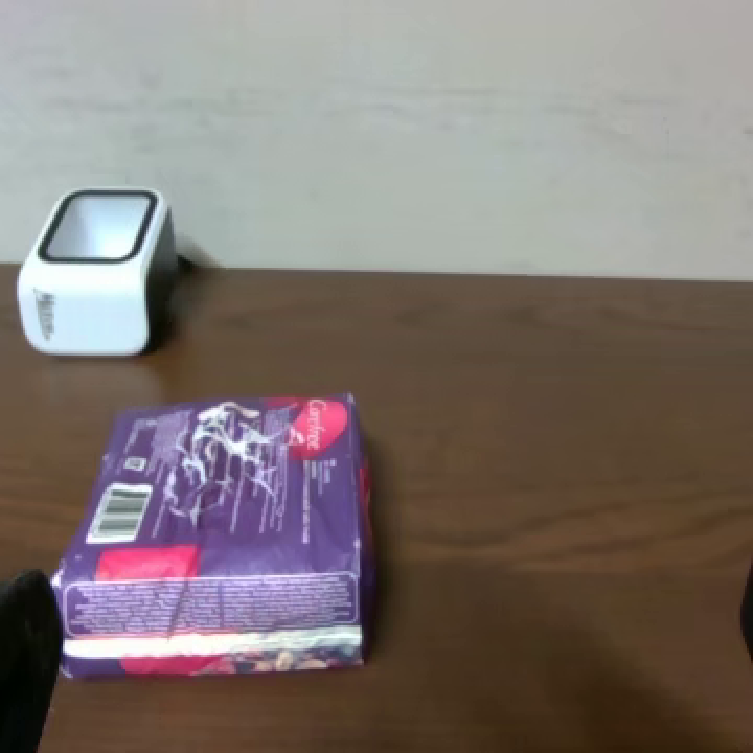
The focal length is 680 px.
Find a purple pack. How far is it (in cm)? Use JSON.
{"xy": [214, 576], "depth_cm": 24.3}
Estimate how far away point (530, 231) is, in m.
0.582
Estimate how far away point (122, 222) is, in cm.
48.8
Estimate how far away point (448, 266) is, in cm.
60.1
